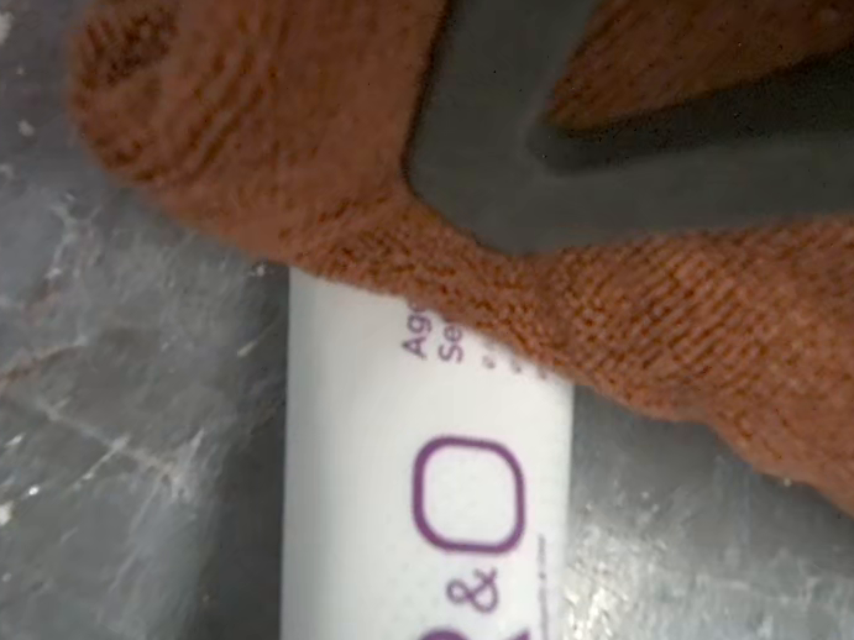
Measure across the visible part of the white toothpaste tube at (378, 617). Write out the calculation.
Physical span ~ 2.7 cm
Edge pixels: (282, 614), (553, 623)
Span in the image = sqrt((553 - 282)**2 + (623 - 614)**2) = 271 px
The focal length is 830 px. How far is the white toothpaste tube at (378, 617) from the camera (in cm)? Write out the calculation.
Distance from the camera = focal length * physical span / span in the image = 830 * 2.7 / 271 = 8.3 cm
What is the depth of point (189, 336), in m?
0.108
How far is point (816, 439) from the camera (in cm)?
9.5
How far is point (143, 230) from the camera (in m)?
0.109
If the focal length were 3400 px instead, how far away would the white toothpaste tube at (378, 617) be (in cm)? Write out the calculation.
Distance from the camera = focal length * physical span / span in the image = 3400 * 2.7 / 271 = 33.9 cm
